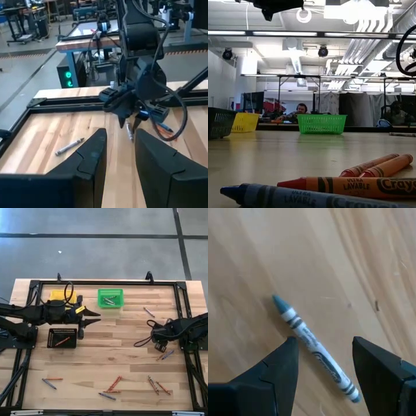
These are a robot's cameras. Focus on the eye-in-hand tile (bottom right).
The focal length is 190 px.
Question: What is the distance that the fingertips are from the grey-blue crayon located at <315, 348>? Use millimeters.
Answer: 16

